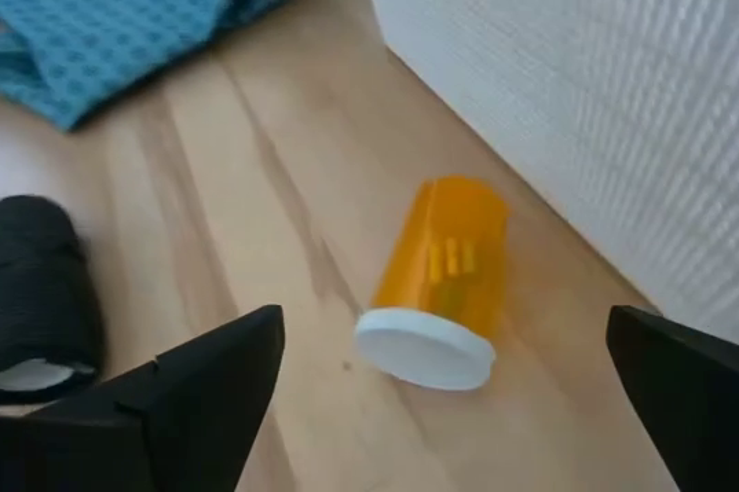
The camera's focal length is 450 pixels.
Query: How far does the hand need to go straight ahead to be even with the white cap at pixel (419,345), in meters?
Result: That'd be 0.021 meters.
